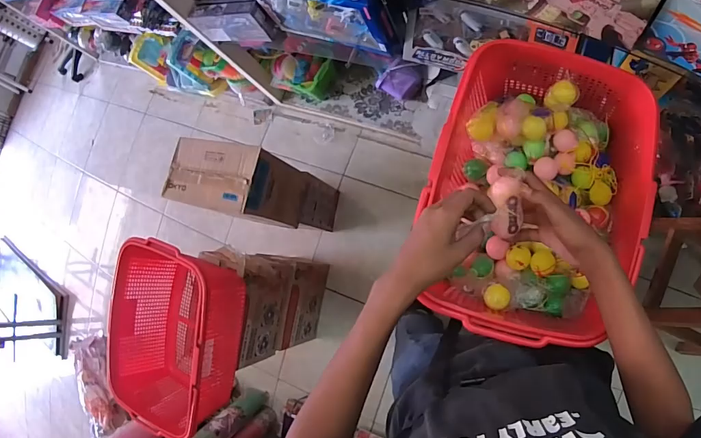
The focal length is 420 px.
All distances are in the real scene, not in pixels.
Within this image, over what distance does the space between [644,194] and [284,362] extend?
1.430m

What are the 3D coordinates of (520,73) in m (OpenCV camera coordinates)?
(0.342, -0.314, 0.798)

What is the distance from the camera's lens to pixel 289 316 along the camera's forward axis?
4.191ft

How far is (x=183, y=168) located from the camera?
1077 millimetres

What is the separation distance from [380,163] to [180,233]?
0.944 m

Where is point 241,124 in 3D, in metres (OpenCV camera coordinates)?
(-0.472, -0.391, 1.707)

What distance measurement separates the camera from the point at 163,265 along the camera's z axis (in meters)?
1.006

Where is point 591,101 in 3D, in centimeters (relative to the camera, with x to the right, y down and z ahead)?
(36.8, -19.5, 56.8)

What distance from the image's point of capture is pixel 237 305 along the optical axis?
967mm

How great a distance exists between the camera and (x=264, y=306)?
1.132 m

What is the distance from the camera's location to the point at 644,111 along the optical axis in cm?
46.7

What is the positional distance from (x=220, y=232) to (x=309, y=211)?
56.6 centimetres

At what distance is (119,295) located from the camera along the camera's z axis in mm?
888

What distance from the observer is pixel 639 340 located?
1.164 feet

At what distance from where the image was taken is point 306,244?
155.8cm

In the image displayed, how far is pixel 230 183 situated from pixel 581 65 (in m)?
0.809

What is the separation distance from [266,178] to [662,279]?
1074mm
